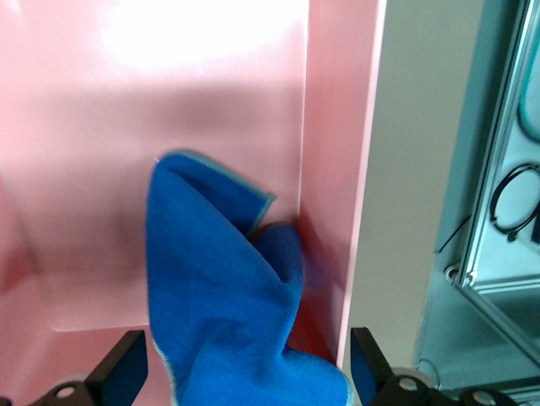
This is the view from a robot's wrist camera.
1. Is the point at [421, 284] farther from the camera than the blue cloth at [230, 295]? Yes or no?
Yes.
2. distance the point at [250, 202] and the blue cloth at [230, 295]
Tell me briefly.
The distance is about 78 millimeters.
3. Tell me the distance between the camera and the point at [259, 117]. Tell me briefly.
Close to 256 millimeters.
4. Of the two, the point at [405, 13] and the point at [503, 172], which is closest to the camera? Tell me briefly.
It looks like the point at [405, 13] is nearer.
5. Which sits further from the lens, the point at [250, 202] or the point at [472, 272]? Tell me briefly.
The point at [472, 272] is further.
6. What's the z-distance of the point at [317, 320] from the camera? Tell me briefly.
263 millimeters from the camera.
